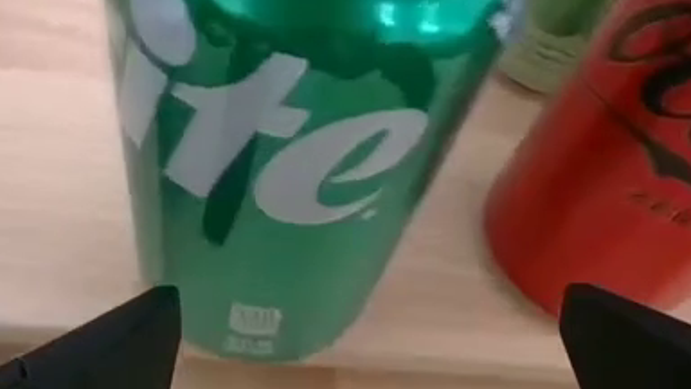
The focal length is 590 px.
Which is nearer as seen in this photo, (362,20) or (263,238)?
(362,20)

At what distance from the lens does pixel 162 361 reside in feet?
0.310

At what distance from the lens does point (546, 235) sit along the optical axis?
0.161 meters

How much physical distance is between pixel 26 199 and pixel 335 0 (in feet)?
0.448

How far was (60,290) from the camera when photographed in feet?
0.505

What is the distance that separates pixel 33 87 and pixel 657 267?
0.643 ft

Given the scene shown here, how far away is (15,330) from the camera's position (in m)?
0.147

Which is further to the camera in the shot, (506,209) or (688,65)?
(506,209)

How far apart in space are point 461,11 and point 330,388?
0.500 feet

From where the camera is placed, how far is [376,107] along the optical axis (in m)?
0.082

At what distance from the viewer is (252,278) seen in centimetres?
11.6

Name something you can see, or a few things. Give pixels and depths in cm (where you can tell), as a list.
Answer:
- green can (299, 130)
- red can (688, 112): 11.9 cm

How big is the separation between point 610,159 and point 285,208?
0.267 ft

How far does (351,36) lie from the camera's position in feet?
0.241

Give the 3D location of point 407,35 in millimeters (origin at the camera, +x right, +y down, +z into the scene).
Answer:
(8, -20, 76)

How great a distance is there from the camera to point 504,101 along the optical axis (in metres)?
0.242

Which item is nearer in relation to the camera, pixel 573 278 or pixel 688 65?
pixel 688 65

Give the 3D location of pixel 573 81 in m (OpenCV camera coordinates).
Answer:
(0.056, -0.028, 0.147)
